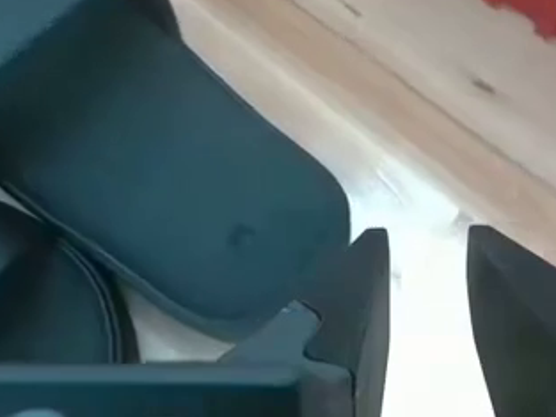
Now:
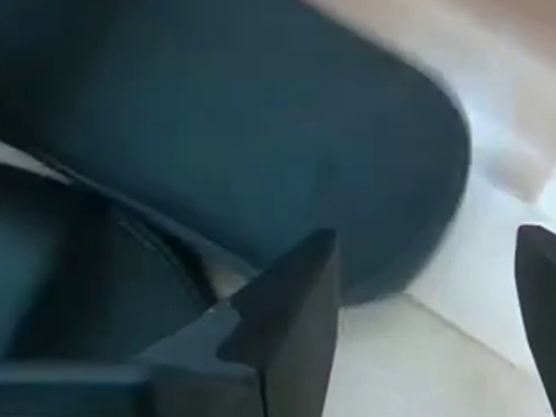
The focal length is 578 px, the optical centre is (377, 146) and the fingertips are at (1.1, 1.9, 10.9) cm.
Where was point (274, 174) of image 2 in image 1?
[191, 230]
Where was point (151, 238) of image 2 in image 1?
[88, 266]
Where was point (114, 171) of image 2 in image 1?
[74, 211]
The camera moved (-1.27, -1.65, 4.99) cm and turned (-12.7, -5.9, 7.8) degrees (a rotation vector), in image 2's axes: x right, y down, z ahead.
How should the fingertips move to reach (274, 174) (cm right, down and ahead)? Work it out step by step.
Same point in image 1: (191, 230)
Lens distortion: small
With the camera's turn undone = (191, 230) rotated by (12.7, 5.9, -7.8) degrees = (261, 121)
Shift in y = 121 − 174 = -53 px
Pixels from centre = 121 − 146 = -25 px
Depth = (focal length × move down − pixels from centre × move ahead) / shift = (578 × (-1.65) − (-25) × 4.99) / (-53) = (-953.7 − (-124.75)) / (-53) = -828.95 / (-53) = 15.6 cm
Right of the camera = (x − centre x) × depth / focal length = (274 − 377) × 15.6 / 578 = -2.8 cm
Down from the camera = (y − centre y) × depth / focal length = (174 − 146) × 15.6 / 578 = 0.8 cm
From the fingertips = (right, down, depth) − fingertips = (-2.8, 0.8, 15.6) − (1.1, 1.9, 10.9) = (-3.9, -1.1, 4.7) cm
Would closing now pinch that exact spot? no
